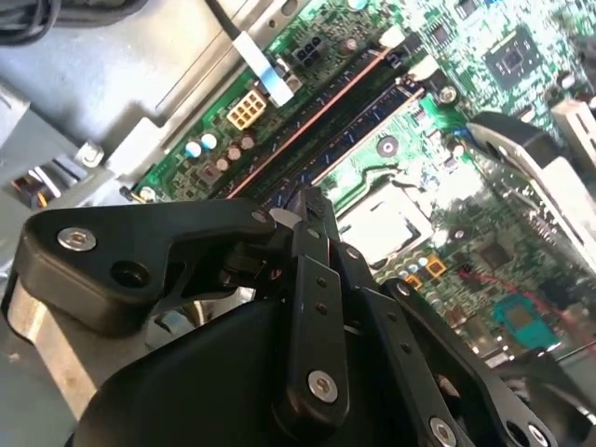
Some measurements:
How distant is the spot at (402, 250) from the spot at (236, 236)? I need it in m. 0.153 m
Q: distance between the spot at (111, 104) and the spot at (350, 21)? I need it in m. 0.137 m
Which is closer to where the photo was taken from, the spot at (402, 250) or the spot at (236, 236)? The spot at (236, 236)
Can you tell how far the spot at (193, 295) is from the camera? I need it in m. 0.099 m
